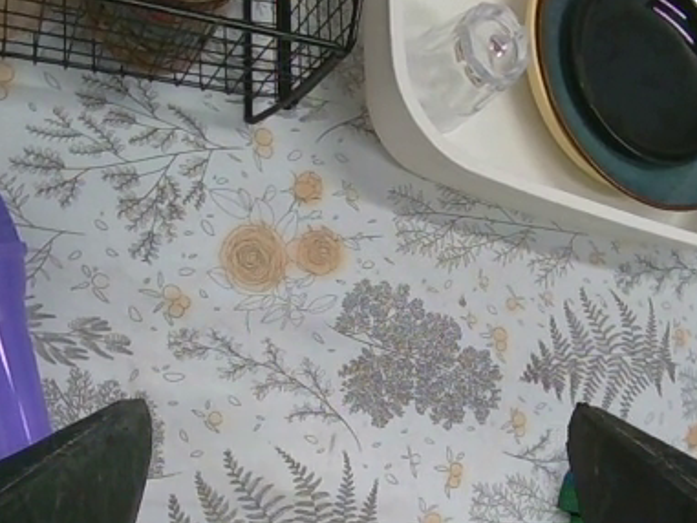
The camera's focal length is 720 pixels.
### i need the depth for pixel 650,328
21.7 inches

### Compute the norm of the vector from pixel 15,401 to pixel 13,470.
9.4 inches

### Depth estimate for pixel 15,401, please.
12.4 inches

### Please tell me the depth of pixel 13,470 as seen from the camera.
4.0 inches

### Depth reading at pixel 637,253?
21.9 inches

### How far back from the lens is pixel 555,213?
18.2 inches

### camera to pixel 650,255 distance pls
22.1 inches

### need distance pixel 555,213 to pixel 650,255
5.8 inches

